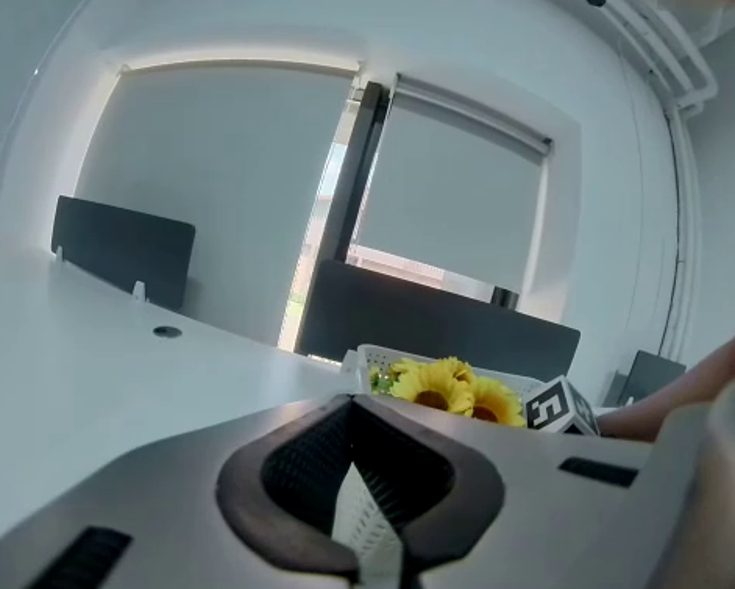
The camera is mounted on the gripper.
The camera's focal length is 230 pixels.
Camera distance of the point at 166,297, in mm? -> 515 mm
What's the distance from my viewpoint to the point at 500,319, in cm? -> 56.4 cm
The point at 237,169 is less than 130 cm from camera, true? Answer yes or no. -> Yes
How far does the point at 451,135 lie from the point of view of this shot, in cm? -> 75.9 cm
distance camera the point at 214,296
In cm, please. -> 69.4 cm
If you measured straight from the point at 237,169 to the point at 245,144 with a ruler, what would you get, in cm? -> 9.4 cm
